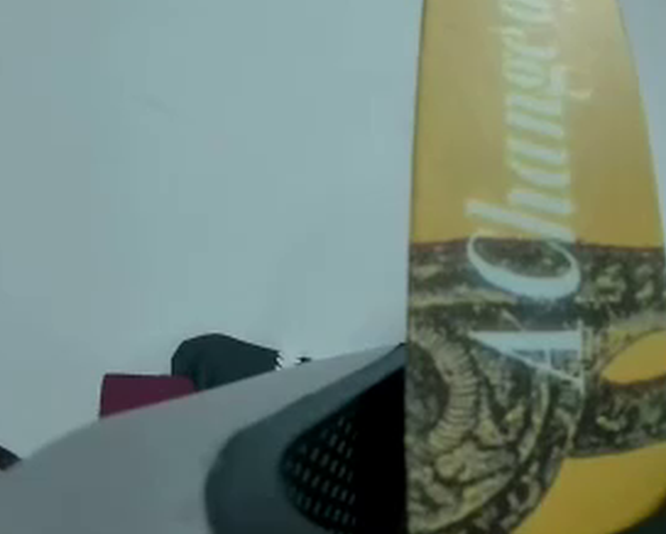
point column 309, row 82 camera distance (inches): 26
point column 402, row 143 camera depth (inches): 28
point column 307, row 118 depth (from camera) (inches): 27
distance camera to point column 179, row 329 (inches): 31
point column 287, row 60 z distance from camera (inches): 26
point column 628, row 155 observed depth (inches): 2
measured distance point column 179, row 329 to point column 307, row 118 (inches): 19
